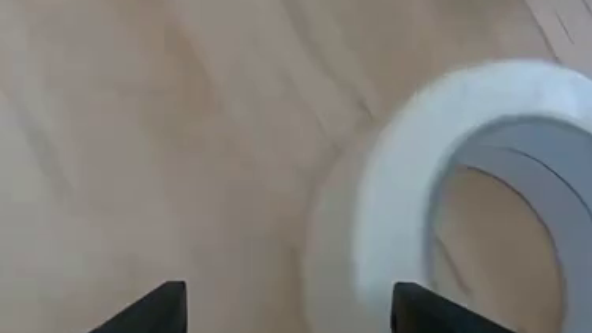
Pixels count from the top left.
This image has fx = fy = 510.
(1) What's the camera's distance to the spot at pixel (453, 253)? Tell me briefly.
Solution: The depth is 17.3 cm.
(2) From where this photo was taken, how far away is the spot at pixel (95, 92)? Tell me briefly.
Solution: It's roughly 14.7 cm from the lens.
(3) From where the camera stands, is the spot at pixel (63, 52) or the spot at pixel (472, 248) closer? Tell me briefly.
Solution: The spot at pixel (63, 52), I think.
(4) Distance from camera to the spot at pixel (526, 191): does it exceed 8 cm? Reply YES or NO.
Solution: YES
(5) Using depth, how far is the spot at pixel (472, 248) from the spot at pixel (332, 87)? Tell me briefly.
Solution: Roughly 7.2 cm.
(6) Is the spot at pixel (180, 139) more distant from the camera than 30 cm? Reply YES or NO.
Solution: NO
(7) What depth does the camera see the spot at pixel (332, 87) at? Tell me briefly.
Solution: Close to 17.6 cm.
